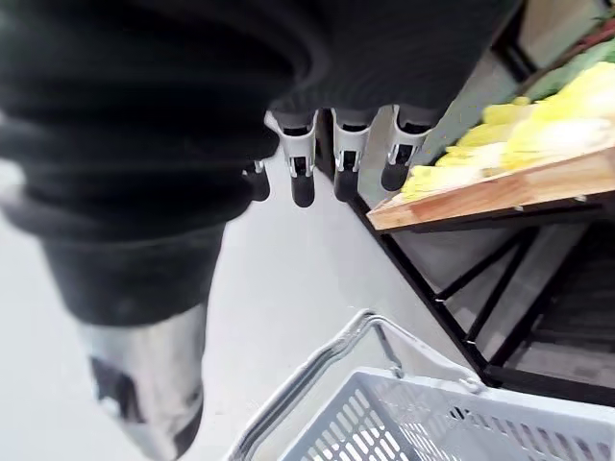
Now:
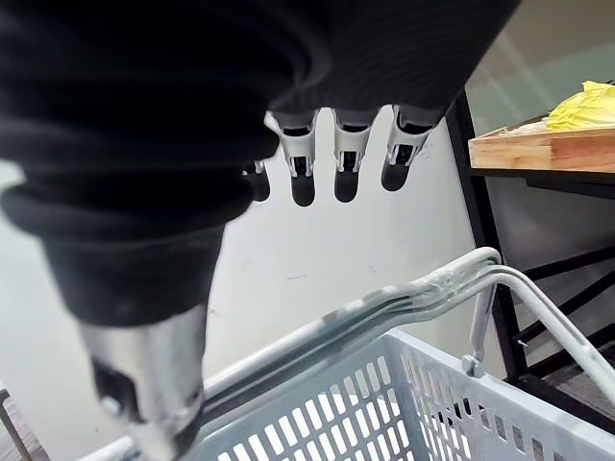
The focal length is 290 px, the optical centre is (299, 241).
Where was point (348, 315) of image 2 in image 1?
[298, 369]
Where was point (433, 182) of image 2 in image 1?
[356, 246]
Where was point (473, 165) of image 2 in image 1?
[377, 228]
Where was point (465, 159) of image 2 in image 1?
[371, 224]
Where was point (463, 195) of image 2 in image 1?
[381, 247]
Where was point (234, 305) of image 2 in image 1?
[238, 395]
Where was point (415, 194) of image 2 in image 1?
[347, 258]
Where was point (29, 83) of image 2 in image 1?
on the gripper
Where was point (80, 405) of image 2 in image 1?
out of view
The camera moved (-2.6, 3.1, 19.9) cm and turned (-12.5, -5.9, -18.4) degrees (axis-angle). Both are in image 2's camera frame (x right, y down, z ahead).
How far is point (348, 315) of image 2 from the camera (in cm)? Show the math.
Same point in image 1: (298, 369)
Lens distortion: small
Without the rotation = (298, 369) rotated by (12.5, 5.9, 18.4) degrees = (299, 298)
Disparity in x = 299 - 348 = -49 px
Pixels from centre = 299 - 299 = 0 px
Depth = (focal length * move right - pixels from centre * move ahead) / disparity = (290 * (-2.6) - 0 * 19.9) / (-49) = (-754 - 0) / (-49) = -754 / (-49) = 15.4 cm
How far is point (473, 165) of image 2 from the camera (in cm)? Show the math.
Same point in image 1: (377, 228)
Lens distortion: small
Without the rotation = (377, 228) rotated by (12.5, 5.9, 18.4) degrees = (423, 195)
Disparity in x = 423 - 473 = -50 px
Pixels from centre = 423 - 299 = 124 px
Depth = (focal length * move right - pixels from centre * move ahead) / disparity = (290 * (-2.6) - 124 * 19.9) / (-50) = (-754 - 2467.6) / (-50) = -3221.6 / (-50) = 64.4 cm
